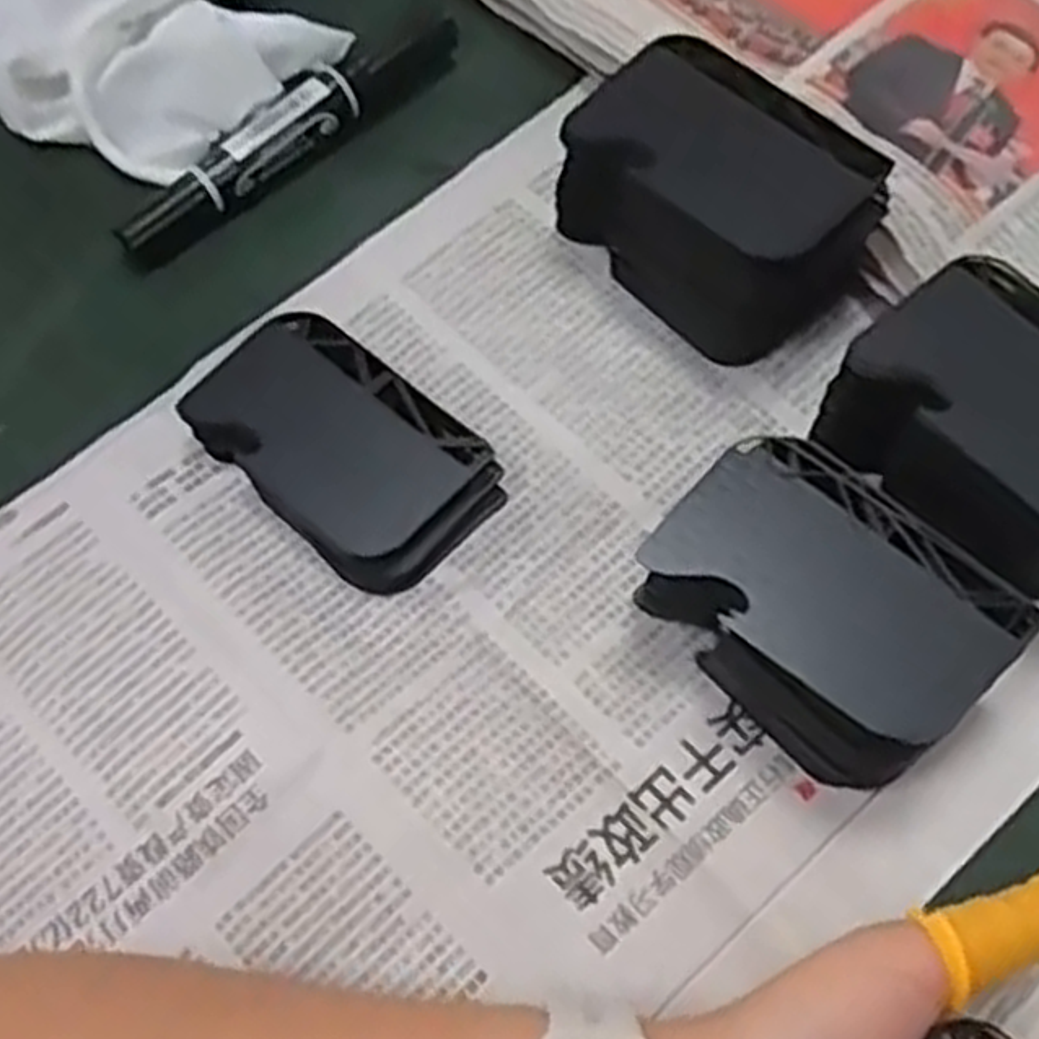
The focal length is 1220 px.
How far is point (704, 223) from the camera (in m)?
0.361
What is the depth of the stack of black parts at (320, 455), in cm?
37.5
